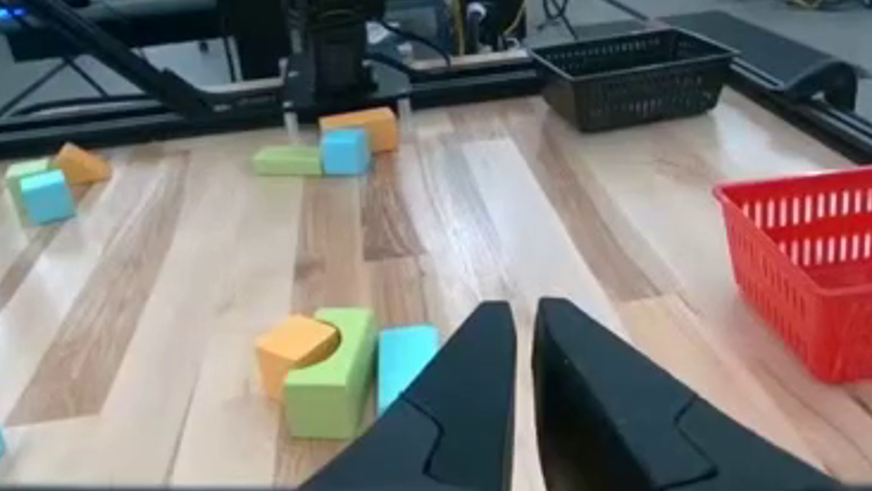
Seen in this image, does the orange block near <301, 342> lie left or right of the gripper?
left

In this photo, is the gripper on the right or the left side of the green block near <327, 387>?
right

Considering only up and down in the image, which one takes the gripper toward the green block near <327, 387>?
down

